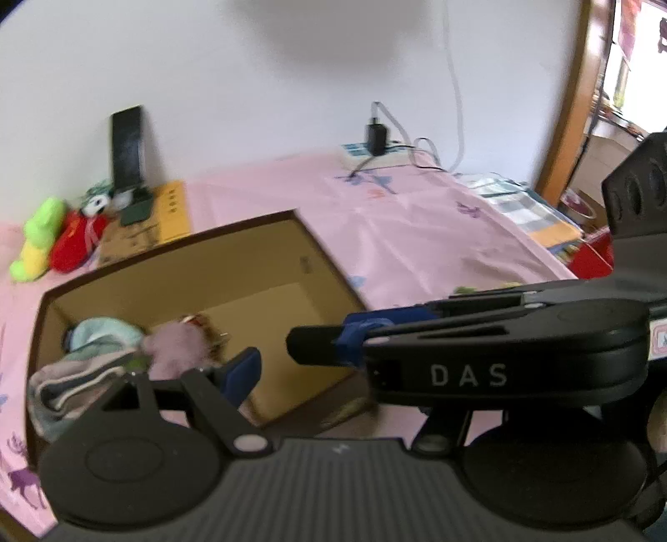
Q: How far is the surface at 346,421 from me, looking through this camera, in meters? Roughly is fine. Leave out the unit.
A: 0.26
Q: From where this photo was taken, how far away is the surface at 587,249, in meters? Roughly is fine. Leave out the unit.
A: 0.50
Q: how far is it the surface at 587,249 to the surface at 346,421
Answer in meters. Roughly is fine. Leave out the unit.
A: 0.59
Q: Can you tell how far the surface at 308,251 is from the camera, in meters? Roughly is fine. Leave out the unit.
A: 0.33
